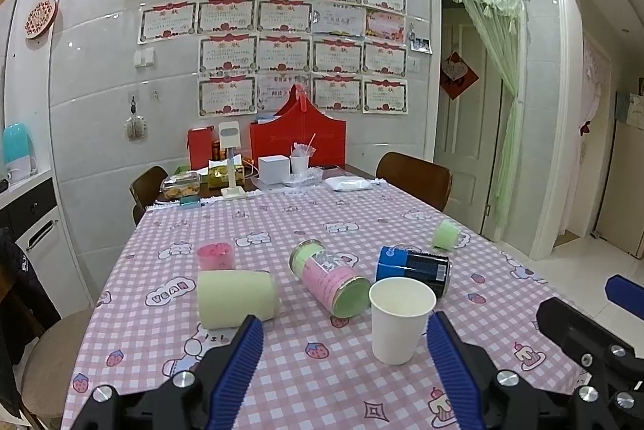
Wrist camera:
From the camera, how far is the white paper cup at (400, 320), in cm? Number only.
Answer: 29.6
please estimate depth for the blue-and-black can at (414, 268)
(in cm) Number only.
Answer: 44.0
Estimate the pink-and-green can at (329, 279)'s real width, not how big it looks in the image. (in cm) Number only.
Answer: 6.5
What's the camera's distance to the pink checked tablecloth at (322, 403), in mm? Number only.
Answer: 285
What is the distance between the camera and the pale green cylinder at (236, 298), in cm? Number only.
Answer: 35.3
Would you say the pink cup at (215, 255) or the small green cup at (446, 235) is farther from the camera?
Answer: small green cup
